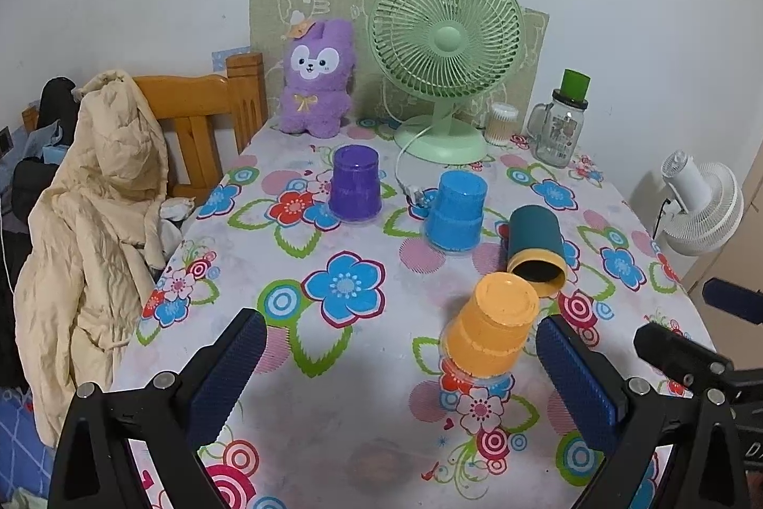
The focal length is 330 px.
<question>If a slot were just wide enough for the blue cup at <455, 217> to pass through, could the purple plush toy pass through it too?</question>
<answer>no</answer>
<question>Where should a highlight box go to cover the green lid, right or left?</question>
<answer>right</answer>
<question>Suppose the picture is spun 180°: on which side of the green lid does the purple plush toy land, left or right?</question>
<answer>right</answer>
<question>In which direction, leftward or rightward from the camera, would a sideways sweep of the blue cup at <455, 217> bring it into contact with the purple plush toy?</question>
<answer>leftward</answer>
<question>Should a claim that the purple plush toy takes up less space than the purple cup at <355, 184> be corrected?</question>
<answer>yes</answer>
